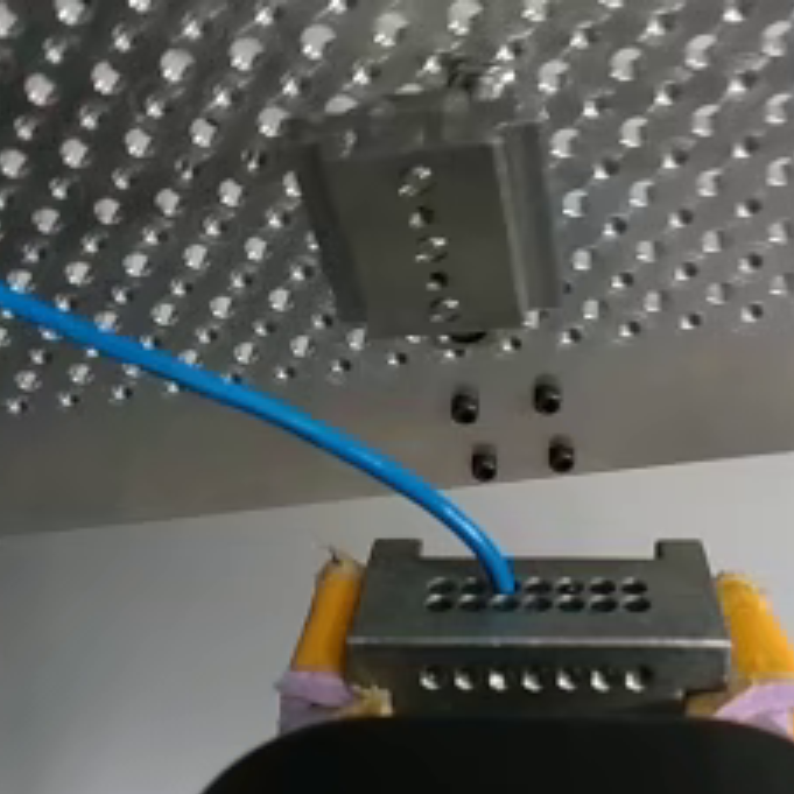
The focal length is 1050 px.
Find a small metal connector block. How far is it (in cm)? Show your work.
Pixel: (606, 638)
Opposite edges: (355, 626), (722, 626)
Apparent size = 722 - 355 = 367 px
Physical size ≈ 4.0 cm
Depth = focal length * physical size / apparent size = 1050 * 4.0 / 367 = 11.4 cm
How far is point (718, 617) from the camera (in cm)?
11.4
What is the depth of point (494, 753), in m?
0.082
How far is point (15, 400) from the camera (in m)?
0.380
